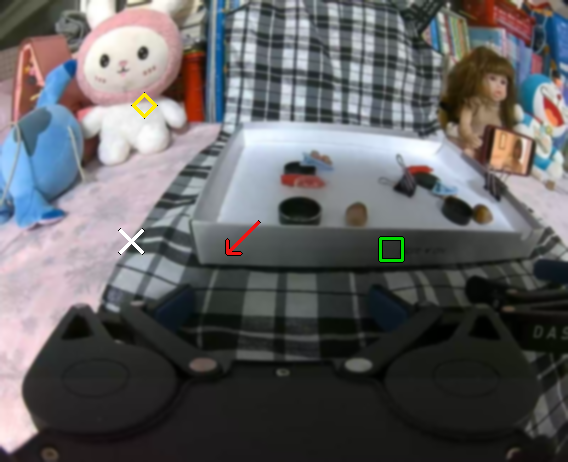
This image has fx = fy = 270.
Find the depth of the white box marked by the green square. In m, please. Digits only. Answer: 0.161
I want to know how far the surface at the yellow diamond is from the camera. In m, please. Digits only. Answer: 0.331
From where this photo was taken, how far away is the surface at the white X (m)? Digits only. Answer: 0.180
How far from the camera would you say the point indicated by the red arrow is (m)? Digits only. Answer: 0.166
